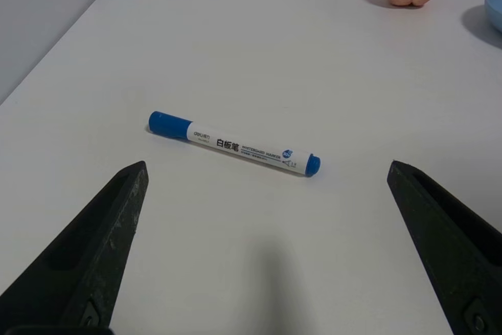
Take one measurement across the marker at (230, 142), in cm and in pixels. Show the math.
Physical size ~ 14.3 cm
Edges: (149, 119), (319, 167)
Size in pixels = sqrt((319 - 149)**2 + (167 - 119)**2) = 177 px
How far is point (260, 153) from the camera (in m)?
0.244
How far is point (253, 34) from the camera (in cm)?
41.9
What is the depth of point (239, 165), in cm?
25.4
